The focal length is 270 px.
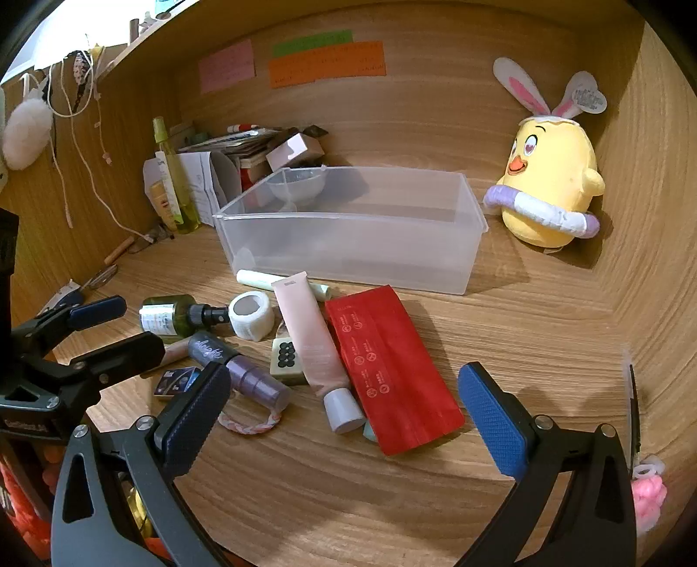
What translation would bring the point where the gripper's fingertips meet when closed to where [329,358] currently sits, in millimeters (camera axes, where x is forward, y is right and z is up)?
(45, -10, -9)

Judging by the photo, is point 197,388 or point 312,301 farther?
point 312,301

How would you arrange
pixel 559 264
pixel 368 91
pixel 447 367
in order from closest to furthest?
pixel 447 367 → pixel 559 264 → pixel 368 91

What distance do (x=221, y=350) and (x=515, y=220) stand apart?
0.329 metres

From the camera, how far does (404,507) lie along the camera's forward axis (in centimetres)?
11.0

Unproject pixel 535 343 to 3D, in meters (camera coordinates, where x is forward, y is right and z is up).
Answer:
(0.182, 0.161, -0.045)

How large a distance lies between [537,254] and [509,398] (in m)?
0.290

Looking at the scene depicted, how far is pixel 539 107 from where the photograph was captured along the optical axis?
22.6 centimetres

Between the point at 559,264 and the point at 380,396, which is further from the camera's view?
the point at 559,264

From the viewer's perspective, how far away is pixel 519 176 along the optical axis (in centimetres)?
24.5

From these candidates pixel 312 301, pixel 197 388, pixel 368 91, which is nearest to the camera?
pixel 197 388

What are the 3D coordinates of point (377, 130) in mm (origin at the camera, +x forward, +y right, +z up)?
(380, 56, 258)

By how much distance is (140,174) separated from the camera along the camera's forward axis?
1.300ft

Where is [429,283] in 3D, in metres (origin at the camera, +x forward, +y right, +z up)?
(0.238, 0.079, 0.006)

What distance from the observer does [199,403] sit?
0.253ft

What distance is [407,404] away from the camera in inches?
5.69

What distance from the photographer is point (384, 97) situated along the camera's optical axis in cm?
34.0

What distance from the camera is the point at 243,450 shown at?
143mm

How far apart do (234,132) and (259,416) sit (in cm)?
50.7

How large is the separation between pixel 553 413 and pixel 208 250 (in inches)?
17.09

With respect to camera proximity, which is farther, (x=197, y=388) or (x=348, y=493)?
(x=348, y=493)

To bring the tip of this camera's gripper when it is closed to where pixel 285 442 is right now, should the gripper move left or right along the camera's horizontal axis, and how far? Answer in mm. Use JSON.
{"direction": "left", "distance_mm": 37}

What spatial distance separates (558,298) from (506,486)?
20.0 cm

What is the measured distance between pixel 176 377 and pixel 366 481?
154 mm

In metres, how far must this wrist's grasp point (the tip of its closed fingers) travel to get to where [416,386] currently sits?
0.055

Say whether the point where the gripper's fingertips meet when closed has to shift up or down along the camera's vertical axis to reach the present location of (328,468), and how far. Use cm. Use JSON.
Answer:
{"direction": "down", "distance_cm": 6.8}

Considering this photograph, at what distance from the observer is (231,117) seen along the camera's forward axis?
0.427 meters
